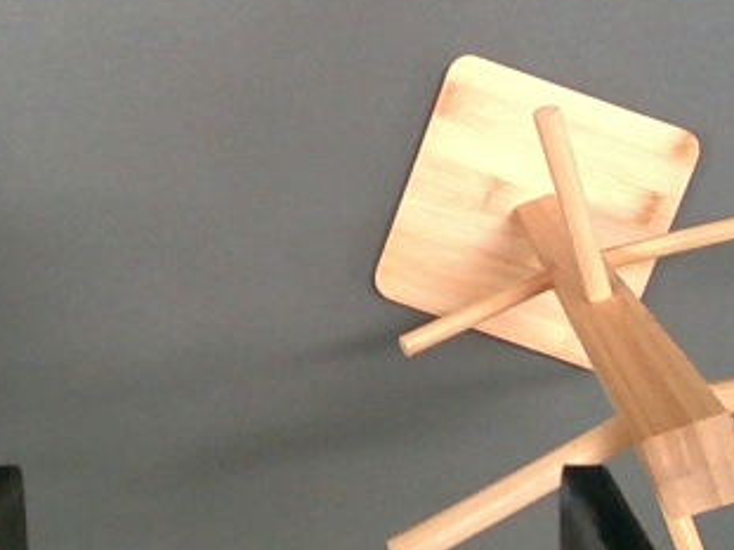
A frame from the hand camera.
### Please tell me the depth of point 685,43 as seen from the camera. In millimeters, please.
548mm

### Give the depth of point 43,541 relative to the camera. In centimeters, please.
65.2cm

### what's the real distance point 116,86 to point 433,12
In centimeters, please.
20.6cm

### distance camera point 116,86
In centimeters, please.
57.1cm

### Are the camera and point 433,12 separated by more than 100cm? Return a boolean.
false

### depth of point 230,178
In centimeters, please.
58.2cm

